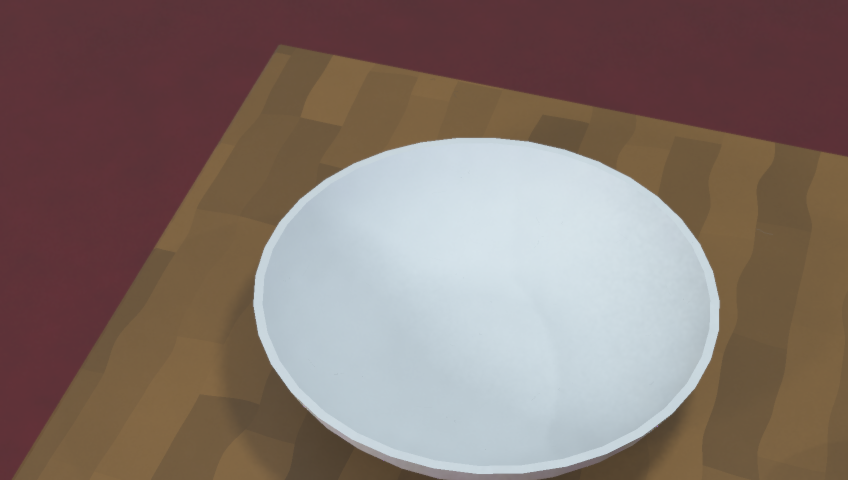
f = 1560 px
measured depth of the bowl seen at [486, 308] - 22.1 inches
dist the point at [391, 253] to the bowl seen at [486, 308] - 1.6 inches
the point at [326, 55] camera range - 26.5 inches
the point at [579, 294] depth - 22.2 inches
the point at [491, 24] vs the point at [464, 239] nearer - the point at [464, 239]
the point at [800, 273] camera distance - 22.9 inches
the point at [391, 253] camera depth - 22.4 inches
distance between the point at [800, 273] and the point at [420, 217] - 5.6 inches
